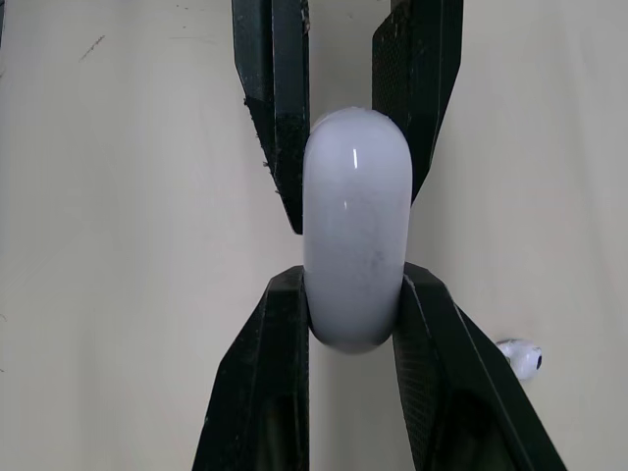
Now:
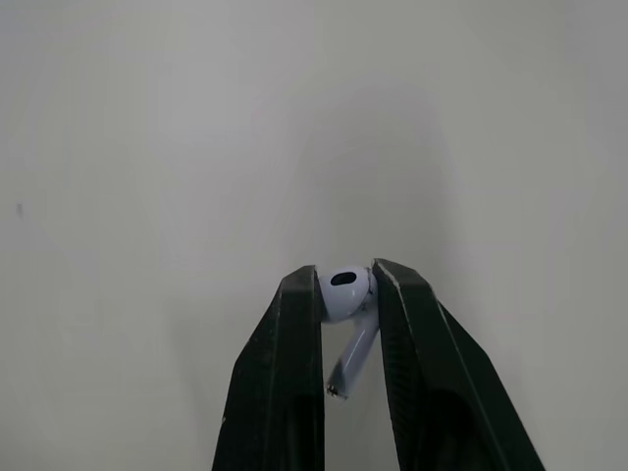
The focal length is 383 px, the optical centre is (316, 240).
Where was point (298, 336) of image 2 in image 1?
on the gripper
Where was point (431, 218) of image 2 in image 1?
out of view
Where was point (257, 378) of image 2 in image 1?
on the gripper
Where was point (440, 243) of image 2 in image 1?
out of view
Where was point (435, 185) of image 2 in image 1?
out of view
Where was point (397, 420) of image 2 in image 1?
on the gripper
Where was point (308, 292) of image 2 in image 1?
on the gripper
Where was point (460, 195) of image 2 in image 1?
out of view
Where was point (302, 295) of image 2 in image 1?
on the gripper
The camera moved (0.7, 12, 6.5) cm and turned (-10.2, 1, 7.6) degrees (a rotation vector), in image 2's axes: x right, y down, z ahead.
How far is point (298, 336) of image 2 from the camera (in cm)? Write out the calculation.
Same point in image 1: it moves with the camera, so can't triangulate
Depth by eye ~ 6.9 cm
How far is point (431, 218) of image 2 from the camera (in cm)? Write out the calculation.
Same point in image 1: out of view, so can't triangulate
Depth by eye ~ 12.8 cm
